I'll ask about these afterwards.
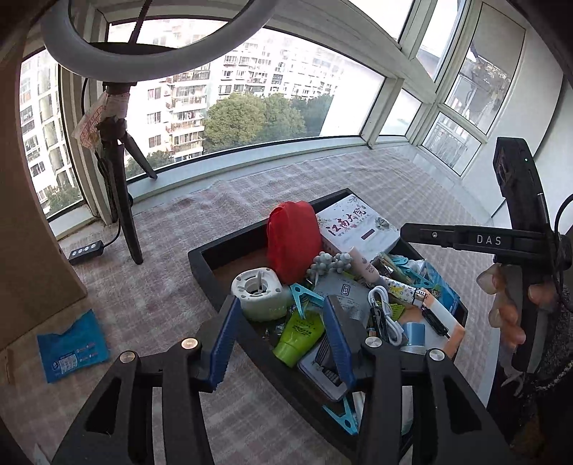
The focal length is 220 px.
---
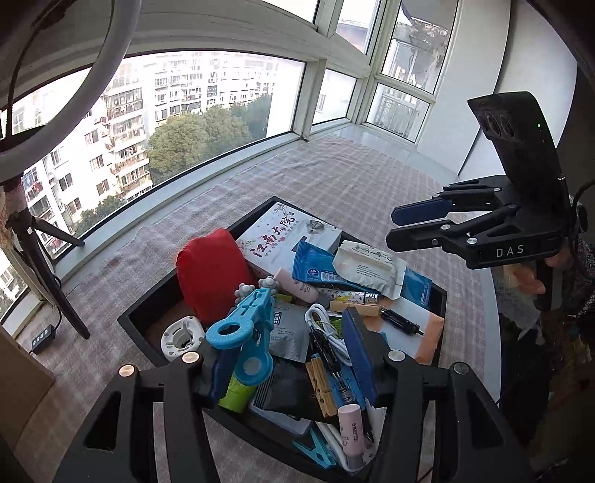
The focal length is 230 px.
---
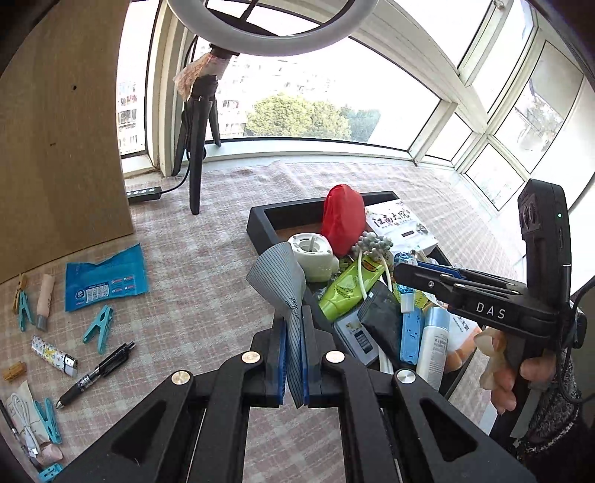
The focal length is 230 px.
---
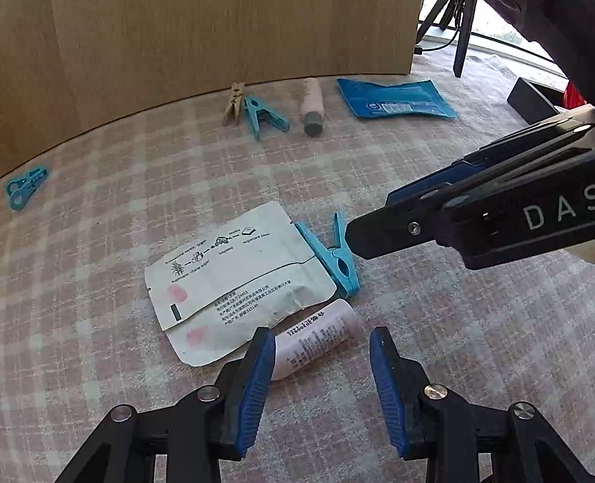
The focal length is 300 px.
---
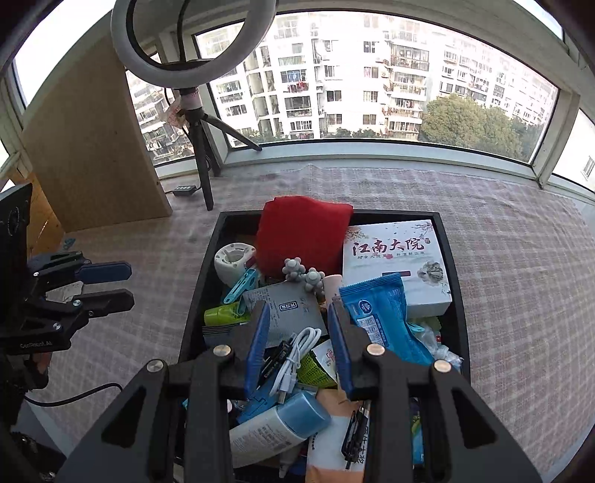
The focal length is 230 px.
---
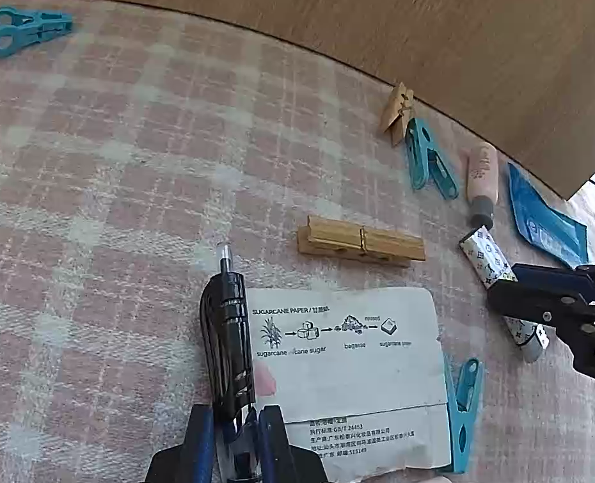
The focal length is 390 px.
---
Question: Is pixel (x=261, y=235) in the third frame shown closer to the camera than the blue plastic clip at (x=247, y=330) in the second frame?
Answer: No.

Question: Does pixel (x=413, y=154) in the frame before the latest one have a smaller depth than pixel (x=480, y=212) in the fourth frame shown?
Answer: No.

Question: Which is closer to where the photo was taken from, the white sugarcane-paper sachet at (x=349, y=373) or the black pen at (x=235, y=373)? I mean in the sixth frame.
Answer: The black pen.

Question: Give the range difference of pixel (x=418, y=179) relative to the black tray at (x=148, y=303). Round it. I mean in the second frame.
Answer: 56 centimetres.

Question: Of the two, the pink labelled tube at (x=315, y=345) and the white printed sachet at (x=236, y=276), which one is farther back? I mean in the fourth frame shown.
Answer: The white printed sachet.

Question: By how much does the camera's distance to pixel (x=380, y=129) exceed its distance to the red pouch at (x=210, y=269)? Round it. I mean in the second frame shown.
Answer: 100 centimetres.

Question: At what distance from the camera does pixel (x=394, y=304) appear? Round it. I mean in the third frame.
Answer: 25 centimetres.

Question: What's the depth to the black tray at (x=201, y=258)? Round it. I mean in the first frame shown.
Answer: 24 centimetres.

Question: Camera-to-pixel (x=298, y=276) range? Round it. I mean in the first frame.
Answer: 26 centimetres.

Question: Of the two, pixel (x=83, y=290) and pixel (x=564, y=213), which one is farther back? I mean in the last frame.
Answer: Pixel (x=564, y=213).

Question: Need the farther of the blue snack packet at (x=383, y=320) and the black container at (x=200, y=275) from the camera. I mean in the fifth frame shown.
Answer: The black container.

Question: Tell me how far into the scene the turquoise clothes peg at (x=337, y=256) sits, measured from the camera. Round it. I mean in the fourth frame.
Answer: 17 centimetres.

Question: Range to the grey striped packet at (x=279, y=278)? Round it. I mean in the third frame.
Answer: 11 centimetres.

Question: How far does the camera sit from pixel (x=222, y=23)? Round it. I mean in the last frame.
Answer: 22 centimetres.

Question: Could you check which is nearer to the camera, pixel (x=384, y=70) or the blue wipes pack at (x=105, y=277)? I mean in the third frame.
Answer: The blue wipes pack at (x=105, y=277).

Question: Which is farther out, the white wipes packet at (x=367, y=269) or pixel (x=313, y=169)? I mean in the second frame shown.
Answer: Pixel (x=313, y=169).

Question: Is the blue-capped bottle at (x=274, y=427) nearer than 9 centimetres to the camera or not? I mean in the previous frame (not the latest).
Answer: No.

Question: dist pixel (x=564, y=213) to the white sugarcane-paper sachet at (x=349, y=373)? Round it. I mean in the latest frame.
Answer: 30 centimetres.

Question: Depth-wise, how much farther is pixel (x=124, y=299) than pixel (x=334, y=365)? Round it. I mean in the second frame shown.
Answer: 6 centimetres.

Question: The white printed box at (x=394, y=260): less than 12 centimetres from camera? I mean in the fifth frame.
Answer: No.

